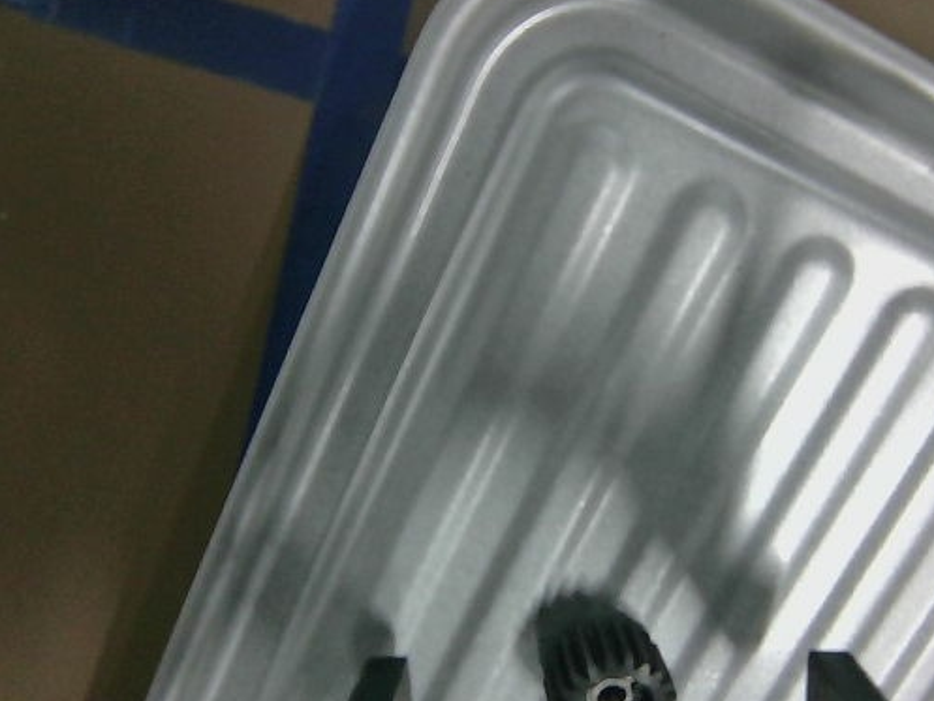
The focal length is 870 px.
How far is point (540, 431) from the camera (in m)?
0.142
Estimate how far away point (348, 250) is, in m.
0.129
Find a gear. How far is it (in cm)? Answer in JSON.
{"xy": [609, 692], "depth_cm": 15.2}
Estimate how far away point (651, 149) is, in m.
0.131
